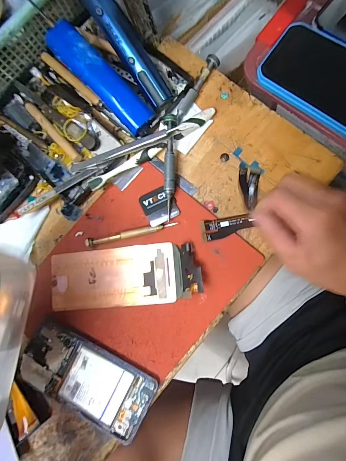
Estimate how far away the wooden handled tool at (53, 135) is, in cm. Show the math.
Edges: (26, 102), (79, 161)
Real size across the view ~ 10.0 cm
Size in the image = sqrt((79 - 26)**2 + (161 - 102)**2) = 79 px
Focal length ~ 270 px
Depth = focal length * real size / size in the image = 270 * 10.0 / 79 = 34.2 cm
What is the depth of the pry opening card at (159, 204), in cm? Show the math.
Edges: (150, 191), (165, 222)
Real size across the view ~ 4.1 cm
Size in the image = sqrt((165 - 150)**2 + (222 - 191)**2) = 34 px
Depth = focal length * real size / size in the image = 270 * 4.1 / 34 = 32.6 cm
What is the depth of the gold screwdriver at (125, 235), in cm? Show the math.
Edges: (85, 244), (177, 224)
Real size across the view ~ 11.2 cm
Size in the image = sqrt((177 - 85)**2 + (244 - 224)**2) = 94 px
Depth = focal length * real size / size in the image = 270 * 11.2 / 94 = 32.2 cm
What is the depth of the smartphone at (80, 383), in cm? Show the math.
Edges: (28, 342), (145, 414)
Real size across the view ~ 15.7 cm
Size in the image = sqrt((145 - 28)**2 + (414 - 342)**2) = 137 px
Depth = focal length * real size / size in the image = 270 * 15.7 / 137 = 30.9 cm
